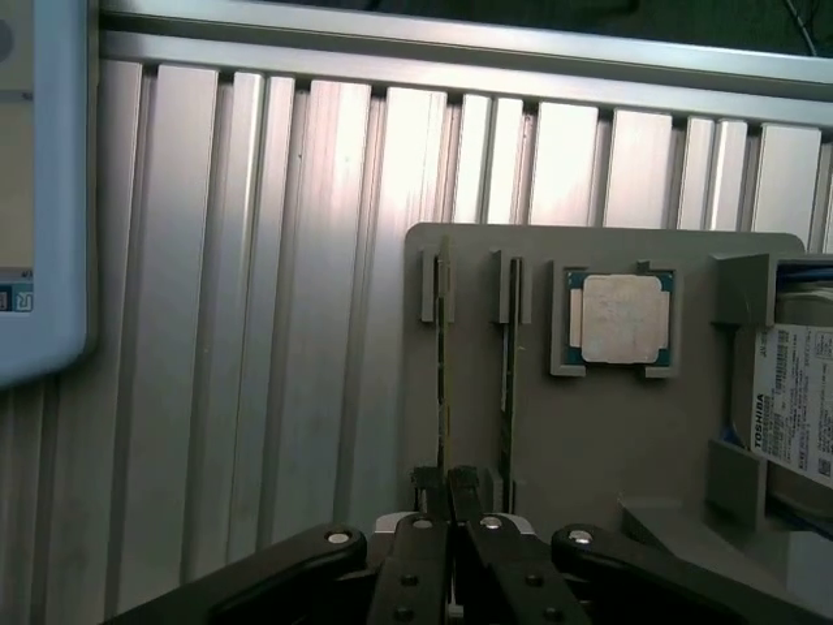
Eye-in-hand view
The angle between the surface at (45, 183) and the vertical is 88°.
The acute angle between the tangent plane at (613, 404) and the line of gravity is 89°.
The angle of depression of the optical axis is 89°.
